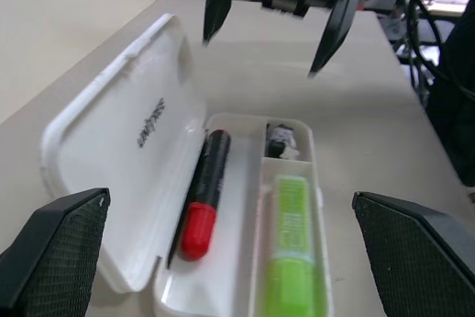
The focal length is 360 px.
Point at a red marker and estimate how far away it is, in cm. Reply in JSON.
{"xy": [204, 195], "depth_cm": 21.5}
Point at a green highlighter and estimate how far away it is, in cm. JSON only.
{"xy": [292, 252], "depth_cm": 18.6}
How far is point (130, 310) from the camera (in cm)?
17.7
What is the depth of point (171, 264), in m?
0.19
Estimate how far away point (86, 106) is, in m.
0.14
